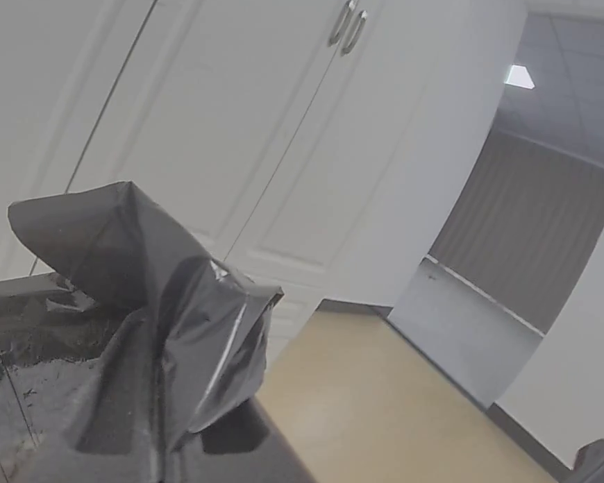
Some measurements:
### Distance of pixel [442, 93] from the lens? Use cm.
196.7

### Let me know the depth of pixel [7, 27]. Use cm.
33.8

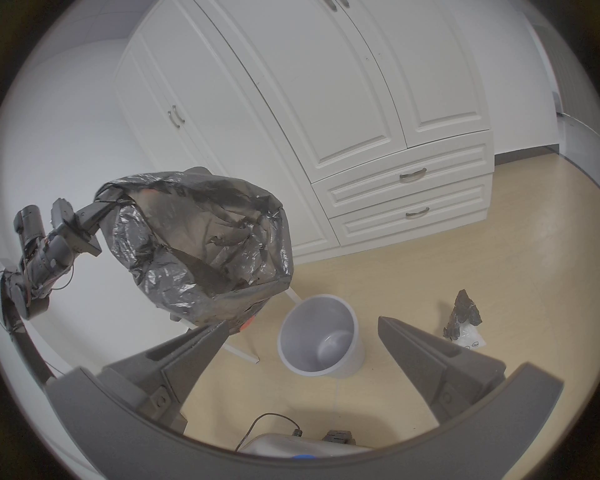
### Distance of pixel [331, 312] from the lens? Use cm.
49.0

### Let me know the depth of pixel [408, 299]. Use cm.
53.0

